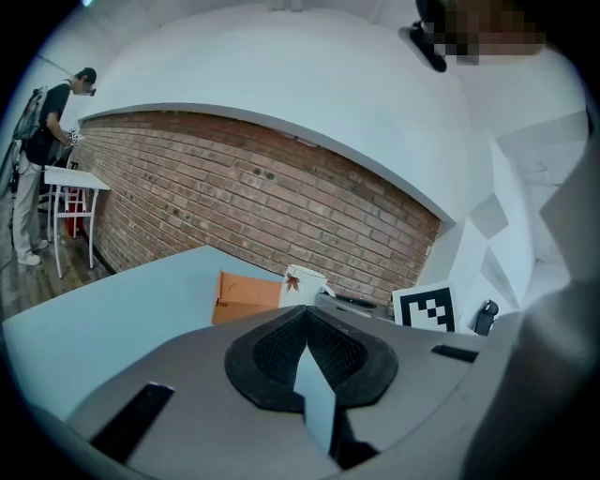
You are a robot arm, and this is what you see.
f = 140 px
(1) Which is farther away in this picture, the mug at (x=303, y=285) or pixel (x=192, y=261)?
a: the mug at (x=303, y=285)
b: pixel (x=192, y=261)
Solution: b
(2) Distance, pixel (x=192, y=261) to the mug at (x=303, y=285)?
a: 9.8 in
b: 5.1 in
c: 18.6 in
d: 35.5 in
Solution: c
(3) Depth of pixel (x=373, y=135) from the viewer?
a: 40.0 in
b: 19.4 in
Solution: b
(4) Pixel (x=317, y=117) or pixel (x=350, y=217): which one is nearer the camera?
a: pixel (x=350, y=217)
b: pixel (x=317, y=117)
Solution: b
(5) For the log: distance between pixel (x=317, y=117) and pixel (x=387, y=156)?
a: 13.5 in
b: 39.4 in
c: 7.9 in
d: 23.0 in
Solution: a
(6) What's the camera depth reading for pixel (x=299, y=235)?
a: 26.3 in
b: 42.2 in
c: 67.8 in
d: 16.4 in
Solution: a
